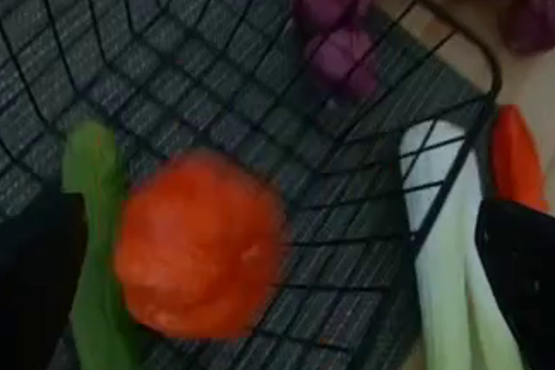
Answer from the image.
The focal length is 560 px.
Operator: For someone standing across from the camera and looking straight back at it, is the green cucumber located at (x=98, y=280) to the left or right of the round red-orange fruit located at (x=201, y=247)?
Robot: Right.
Operator: With the camera's leftward direction counted as positive, is the sideways correction the gripper needs to line up with the green cucumber located at (x=98, y=280) negative or positive?
Robot: Positive.
